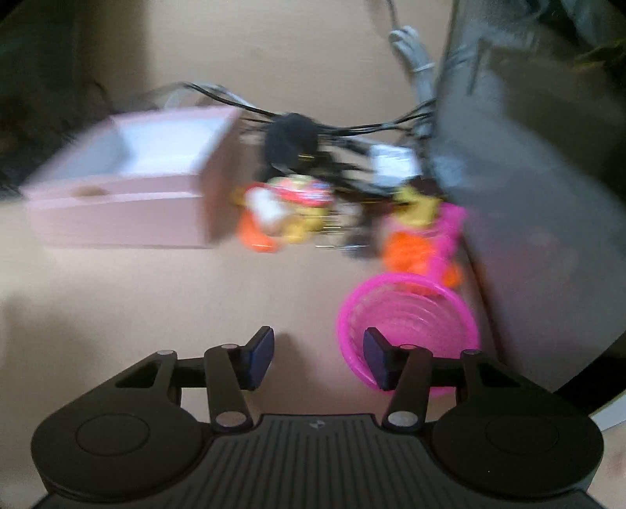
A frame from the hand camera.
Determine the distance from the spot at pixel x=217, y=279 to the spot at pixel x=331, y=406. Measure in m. around 0.121 meters
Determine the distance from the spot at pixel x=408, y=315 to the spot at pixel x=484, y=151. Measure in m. around 0.147 meters
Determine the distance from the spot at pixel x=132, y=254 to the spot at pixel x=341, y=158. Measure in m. around 0.278 meters
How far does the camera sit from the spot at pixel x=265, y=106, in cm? around 39.5 centimeters
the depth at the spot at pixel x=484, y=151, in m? around 0.198 meters
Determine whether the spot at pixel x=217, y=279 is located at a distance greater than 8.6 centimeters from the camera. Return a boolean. true
